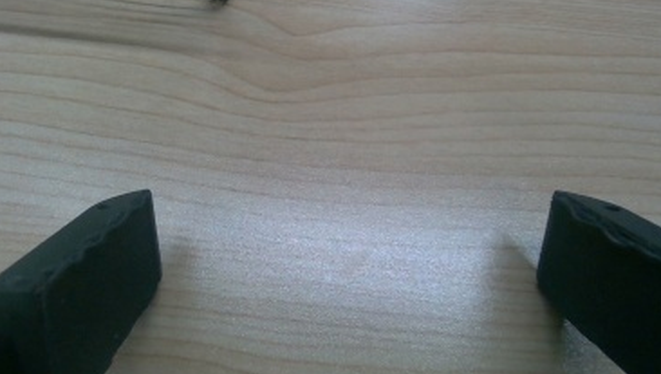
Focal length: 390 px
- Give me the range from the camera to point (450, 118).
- 117 millimetres
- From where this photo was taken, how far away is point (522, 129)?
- 117 millimetres
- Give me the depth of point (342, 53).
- 127 millimetres
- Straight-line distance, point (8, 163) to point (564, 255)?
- 139 millimetres
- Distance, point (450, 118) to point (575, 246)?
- 55 millimetres
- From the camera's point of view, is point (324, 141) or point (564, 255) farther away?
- point (324, 141)
